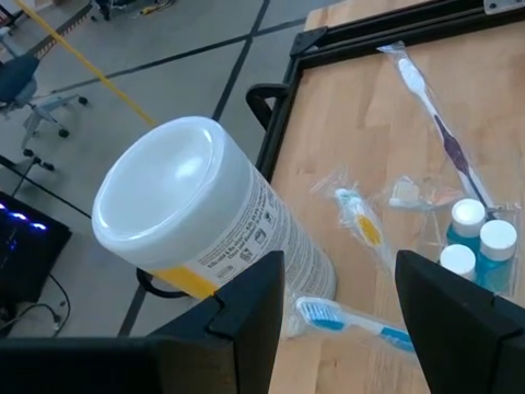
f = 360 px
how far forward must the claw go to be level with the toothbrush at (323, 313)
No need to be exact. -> approximately 6 centimetres
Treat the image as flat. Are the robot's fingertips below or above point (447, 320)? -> above
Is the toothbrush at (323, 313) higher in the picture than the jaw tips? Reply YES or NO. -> NO
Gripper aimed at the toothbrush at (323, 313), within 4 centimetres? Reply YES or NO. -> NO
